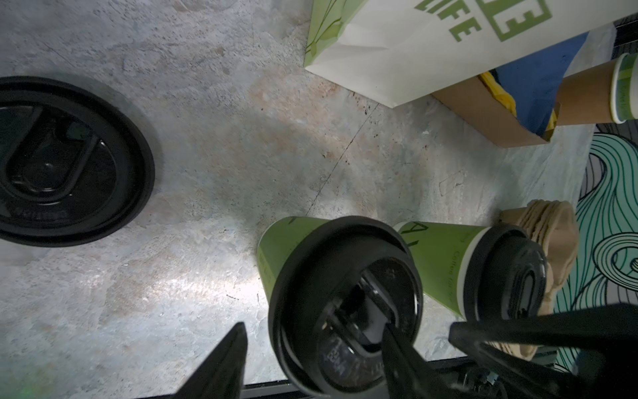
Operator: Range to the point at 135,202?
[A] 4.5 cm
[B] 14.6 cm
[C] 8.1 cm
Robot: B
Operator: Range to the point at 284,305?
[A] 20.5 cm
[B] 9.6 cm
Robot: B
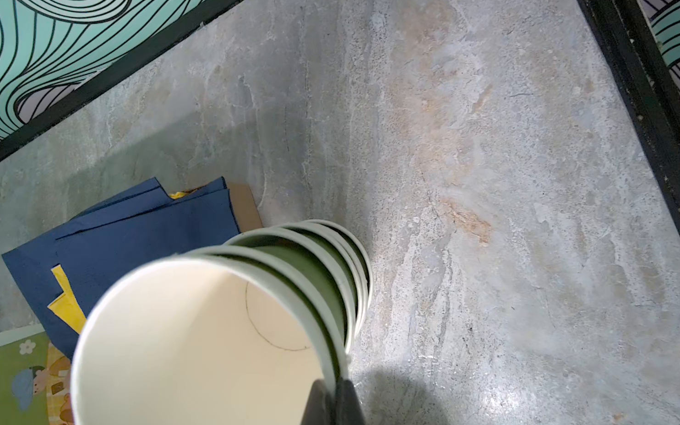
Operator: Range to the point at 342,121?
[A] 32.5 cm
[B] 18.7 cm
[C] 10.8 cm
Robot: A
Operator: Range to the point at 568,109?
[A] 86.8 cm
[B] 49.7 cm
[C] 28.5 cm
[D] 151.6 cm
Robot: C
